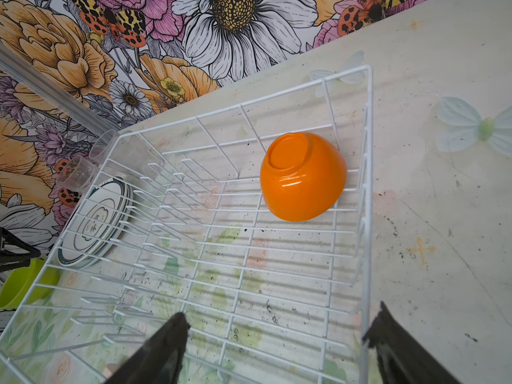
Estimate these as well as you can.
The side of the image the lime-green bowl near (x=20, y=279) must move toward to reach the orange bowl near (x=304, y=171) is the right.
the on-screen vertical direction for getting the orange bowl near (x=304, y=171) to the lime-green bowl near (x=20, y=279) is down
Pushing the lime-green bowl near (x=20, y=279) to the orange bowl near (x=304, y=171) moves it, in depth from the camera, closer
